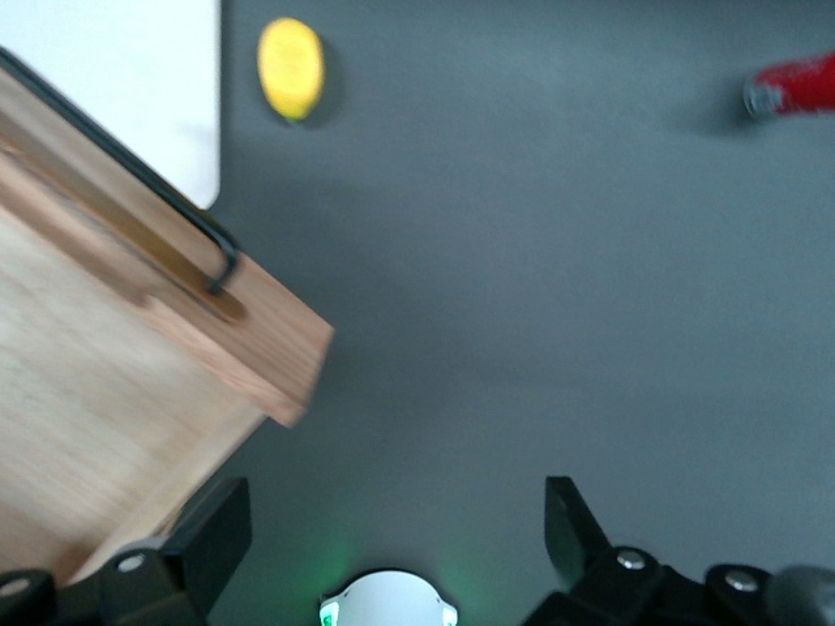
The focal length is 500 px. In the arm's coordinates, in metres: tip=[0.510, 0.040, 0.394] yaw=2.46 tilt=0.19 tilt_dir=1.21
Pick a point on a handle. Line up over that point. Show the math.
Handle: pixel (155, 184)
Going straight down, the gripper lands at: (393, 249)
Error right in the image ≈ -0.114 m
Error up in the image ≈ 0.087 m
Image right, in the arm's axes = (cos(yaw), sin(yaw)) = (cos(2.46), sin(2.46)) = (-0.777, 0.630)
Image up, in the arm's axes = (-sin(yaw), cos(yaw)) = (-0.630, -0.777)
Move = error right · image right + error up · image up = -0.114 · (-0.777, 0.630) + 0.087 · (-0.630, -0.777) = (0.034, -0.139) m
New position = tip + move = (0.510, 0.040) + (0.034, -0.139) = (0.544, -0.099) m
Length of the move = √(0.034² + (-0.139)²) = 0.143 m
Lined up to begin with (within 0.02 m)? 0.143 ≥ 0.02, so no
